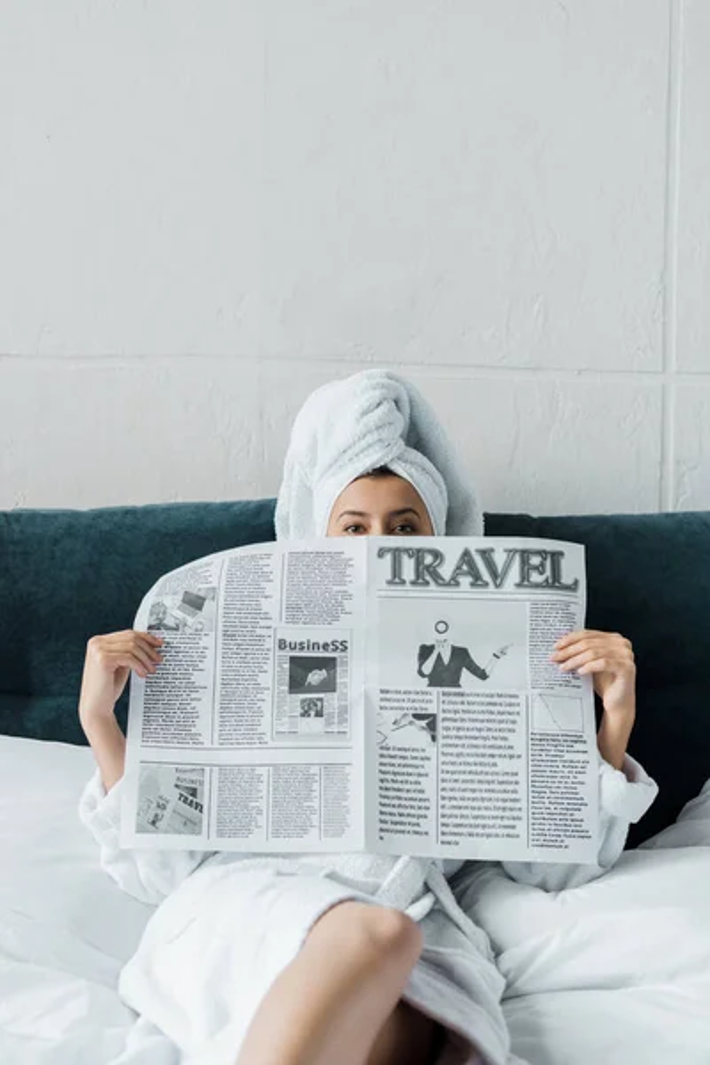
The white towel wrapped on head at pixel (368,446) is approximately 0.24 metres in width.
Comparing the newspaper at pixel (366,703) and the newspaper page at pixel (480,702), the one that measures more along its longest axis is the newspaper.
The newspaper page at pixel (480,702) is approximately 0.27 metres in width.
